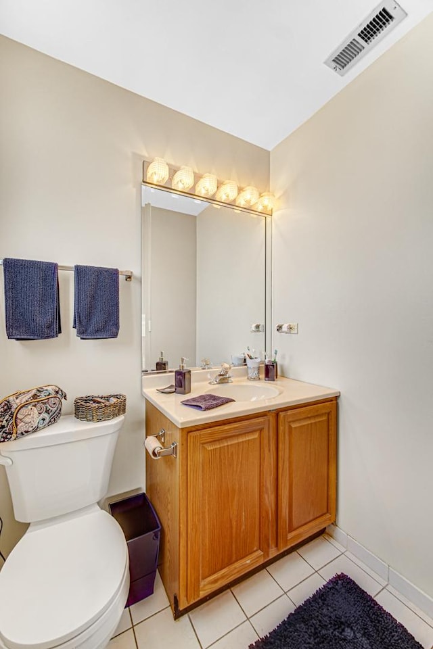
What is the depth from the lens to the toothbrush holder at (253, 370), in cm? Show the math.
Edges: (253, 357), (253, 380)
Actual size parallel to the image plane: about 15.4 cm
Size in the image = 380 - 357 = 23 px
Focal length: about 280 px
Depth = focal length * actual size / size in the image = 280 * 15.4 / 23 = 187.5 cm
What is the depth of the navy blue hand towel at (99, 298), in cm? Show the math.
Edges: (96, 266), (96, 339)
Actual size parallel to the image plane: about 36.4 cm
Size in the image = 339 - 266 = 73 px
Depth = focal length * actual size / size in the image = 280 * 36.4 / 73 = 139.6 cm
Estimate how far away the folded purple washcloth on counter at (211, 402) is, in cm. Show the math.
Edges: (181, 402), (234, 400)
Actual size parallel to the image plane: about 24.6 cm
Size in the image = sqrt((234 - 181)^2 + (402 - 400)^2) = 53 px
Depth = focal length * actual size / size in the image = 280 * 24.6 / 53 = 130.0 cm
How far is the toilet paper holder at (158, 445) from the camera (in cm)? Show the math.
Edges: (144, 444), (177, 444)
Actual size parallel to the image plane: about 13.5 cm
Size in the image = 177 - 144 = 33 px
Depth = focal length * actual size / size in the image = 280 * 13.5 / 33 = 114.5 cm
